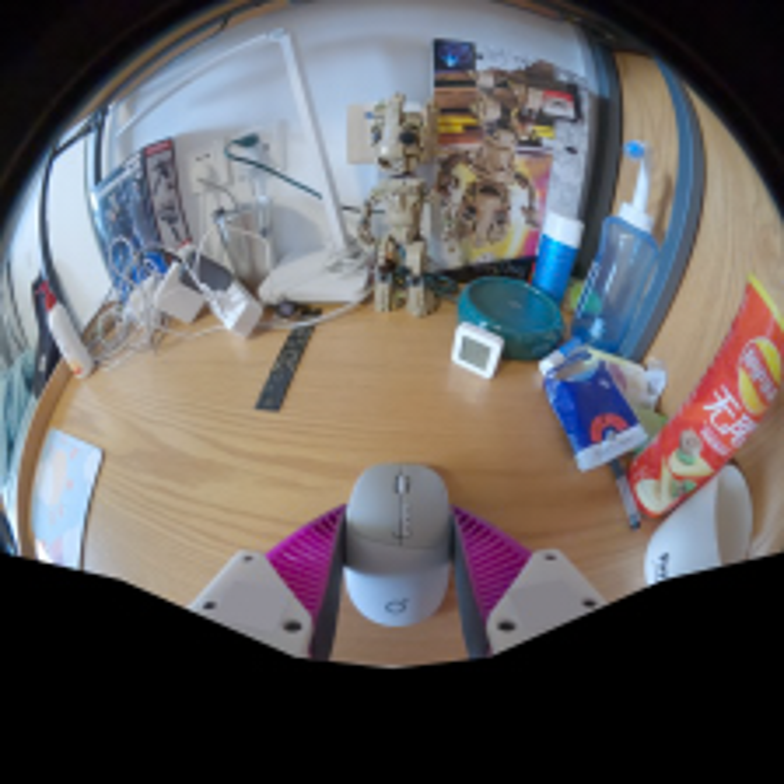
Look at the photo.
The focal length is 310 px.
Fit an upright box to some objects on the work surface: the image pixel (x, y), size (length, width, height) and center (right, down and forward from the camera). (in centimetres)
- blue snack packet: [596, 421]; [10.7, 7.5, 3.0]; [17.6, 1.6, 23.4] cm

